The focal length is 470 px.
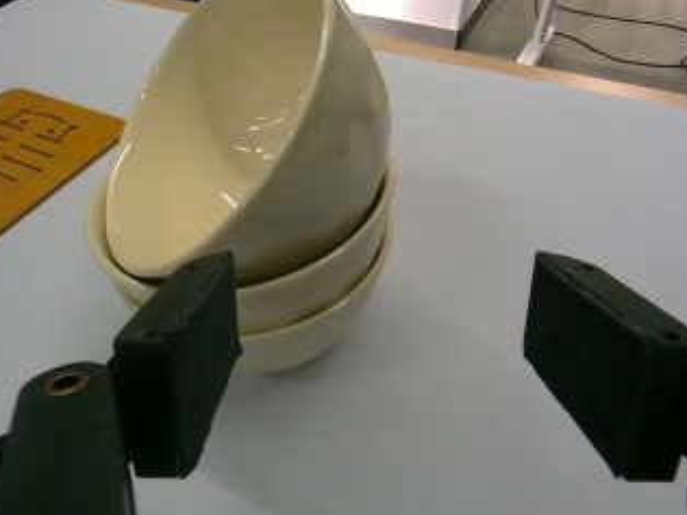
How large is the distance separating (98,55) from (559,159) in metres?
0.421

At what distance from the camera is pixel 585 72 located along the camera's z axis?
1703 mm

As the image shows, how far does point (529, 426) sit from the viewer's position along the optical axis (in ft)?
0.688

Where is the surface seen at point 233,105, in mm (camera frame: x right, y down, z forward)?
(-48, -67, 207)

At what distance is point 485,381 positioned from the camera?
0.733 feet

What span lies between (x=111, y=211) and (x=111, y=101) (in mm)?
260

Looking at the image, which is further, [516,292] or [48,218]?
[48,218]

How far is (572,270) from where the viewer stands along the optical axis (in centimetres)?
8.9

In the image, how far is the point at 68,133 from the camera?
1.172 feet

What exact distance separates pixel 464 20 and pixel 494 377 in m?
1.889

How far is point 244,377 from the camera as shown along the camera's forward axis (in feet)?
0.746

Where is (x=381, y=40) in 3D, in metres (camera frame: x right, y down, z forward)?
(0.039, -0.224, 0.484)

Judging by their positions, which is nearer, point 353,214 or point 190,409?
point 190,409

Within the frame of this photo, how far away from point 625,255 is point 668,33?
85.39 inches

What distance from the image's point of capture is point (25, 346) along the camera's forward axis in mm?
240

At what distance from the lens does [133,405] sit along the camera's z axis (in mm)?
69

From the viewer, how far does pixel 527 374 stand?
0.225 metres

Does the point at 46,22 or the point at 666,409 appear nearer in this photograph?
the point at 666,409

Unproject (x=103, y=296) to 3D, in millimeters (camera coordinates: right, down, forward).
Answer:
(-133, 22, 260)

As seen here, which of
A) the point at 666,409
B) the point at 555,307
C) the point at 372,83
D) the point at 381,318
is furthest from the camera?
the point at 381,318

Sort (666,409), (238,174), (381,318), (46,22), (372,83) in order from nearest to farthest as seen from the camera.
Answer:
(666,409) → (372,83) → (238,174) → (381,318) → (46,22)

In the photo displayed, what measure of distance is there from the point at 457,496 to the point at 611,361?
0.143 m

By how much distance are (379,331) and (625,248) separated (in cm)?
15.5
